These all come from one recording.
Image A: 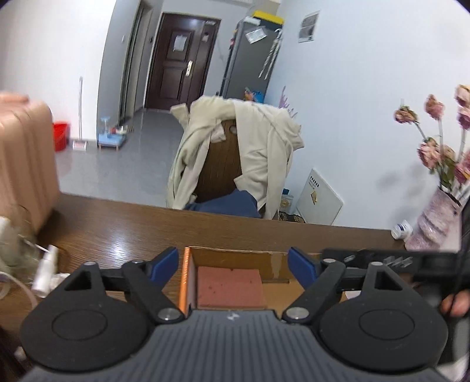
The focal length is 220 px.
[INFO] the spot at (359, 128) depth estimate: 39.5 inches
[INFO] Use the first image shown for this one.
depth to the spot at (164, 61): 139.2 inches
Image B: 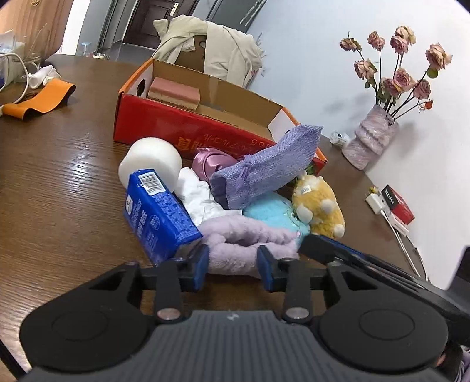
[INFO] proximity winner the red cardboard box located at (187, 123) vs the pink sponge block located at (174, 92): the red cardboard box
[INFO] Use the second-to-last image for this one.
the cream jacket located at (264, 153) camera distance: 37.3 inches
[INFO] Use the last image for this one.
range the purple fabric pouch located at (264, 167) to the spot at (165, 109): 5.4 inches
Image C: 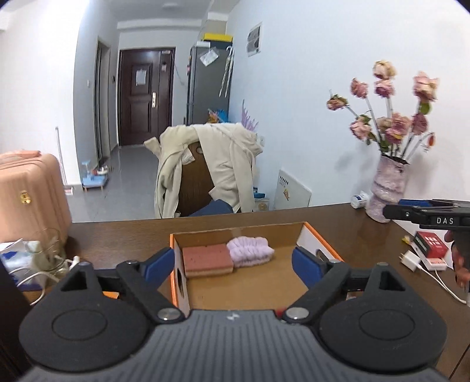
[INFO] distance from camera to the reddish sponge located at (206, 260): 17.1 inches
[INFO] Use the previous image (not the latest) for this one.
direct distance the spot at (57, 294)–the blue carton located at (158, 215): 4.3 inches
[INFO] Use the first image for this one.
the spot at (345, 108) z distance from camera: 44.1 inches
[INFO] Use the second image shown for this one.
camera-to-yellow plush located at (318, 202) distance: 9.4 inches
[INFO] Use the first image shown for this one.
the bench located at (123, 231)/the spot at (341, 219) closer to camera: the bench located at (123, 231)
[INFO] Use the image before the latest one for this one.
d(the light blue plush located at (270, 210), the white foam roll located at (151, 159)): 5.4 inches
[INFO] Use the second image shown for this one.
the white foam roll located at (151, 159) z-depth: 7.2 inches
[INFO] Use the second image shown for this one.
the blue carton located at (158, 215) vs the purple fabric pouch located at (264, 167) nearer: the blue carton
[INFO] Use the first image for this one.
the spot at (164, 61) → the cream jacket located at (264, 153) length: 151.8 inches
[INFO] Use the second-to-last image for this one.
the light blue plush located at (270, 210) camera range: 9.7 inches
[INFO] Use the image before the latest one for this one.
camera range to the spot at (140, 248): 7.1 inches
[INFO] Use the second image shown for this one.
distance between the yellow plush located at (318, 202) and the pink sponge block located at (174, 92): 12.4 inches
